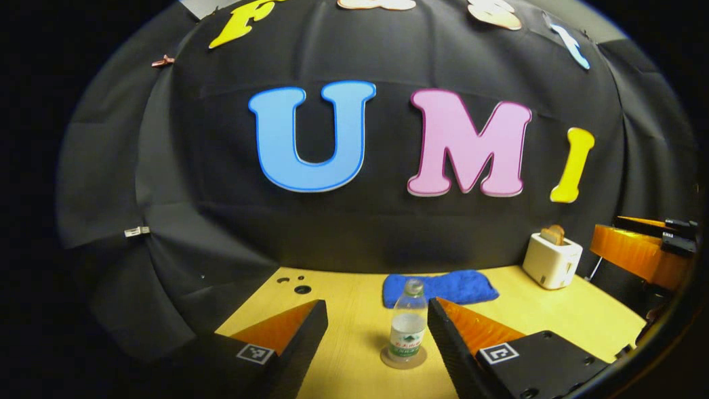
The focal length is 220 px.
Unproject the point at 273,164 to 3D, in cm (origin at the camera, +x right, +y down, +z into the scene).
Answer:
(-21.2, -10.2, 53.1)

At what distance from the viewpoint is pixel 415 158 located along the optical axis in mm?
504

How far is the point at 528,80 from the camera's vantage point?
0.39 m

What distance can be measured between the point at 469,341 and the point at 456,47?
2.251ft

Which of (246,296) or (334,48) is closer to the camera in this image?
(334,48)

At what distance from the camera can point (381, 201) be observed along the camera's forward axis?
0.55m

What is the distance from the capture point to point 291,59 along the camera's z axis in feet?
1.50

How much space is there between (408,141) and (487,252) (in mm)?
474

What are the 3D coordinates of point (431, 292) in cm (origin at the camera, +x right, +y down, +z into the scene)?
(21.2, 30.0, 53.4)

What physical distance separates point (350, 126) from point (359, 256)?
422 mm

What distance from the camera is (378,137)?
49.8cm

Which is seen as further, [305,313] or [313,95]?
[313,95]

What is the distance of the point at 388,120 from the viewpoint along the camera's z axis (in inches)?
19.01

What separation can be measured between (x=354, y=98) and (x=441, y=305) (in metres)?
0.50

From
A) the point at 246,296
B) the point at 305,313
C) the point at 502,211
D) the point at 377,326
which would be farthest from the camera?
the point at 246,296

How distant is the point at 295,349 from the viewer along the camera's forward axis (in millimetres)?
82

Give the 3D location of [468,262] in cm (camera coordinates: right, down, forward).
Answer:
(36.7, 23.4, 60.6)

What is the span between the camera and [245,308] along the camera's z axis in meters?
0.48

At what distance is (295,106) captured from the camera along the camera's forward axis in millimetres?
485

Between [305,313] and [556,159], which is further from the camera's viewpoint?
[556,159]

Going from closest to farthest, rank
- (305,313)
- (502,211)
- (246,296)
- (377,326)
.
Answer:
(305,313), (377,326), (502,211), (246,296)

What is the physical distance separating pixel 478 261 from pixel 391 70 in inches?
27.61

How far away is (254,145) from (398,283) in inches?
23.56
